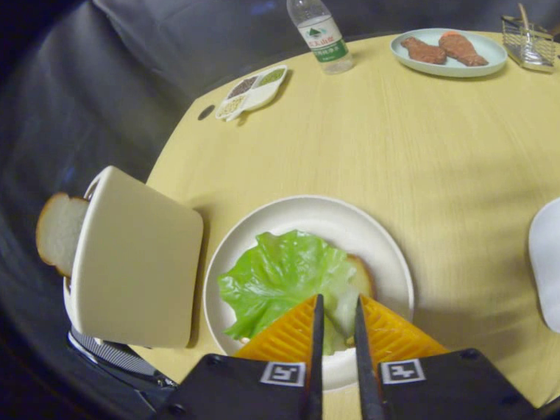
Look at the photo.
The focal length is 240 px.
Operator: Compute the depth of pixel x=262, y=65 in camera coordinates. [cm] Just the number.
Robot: 63.7
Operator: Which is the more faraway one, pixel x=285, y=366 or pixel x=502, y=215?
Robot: pixel x=502, y=215
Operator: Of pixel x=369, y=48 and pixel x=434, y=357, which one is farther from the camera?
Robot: pixel x=369, y=48
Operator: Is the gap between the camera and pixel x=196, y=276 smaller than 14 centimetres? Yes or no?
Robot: no
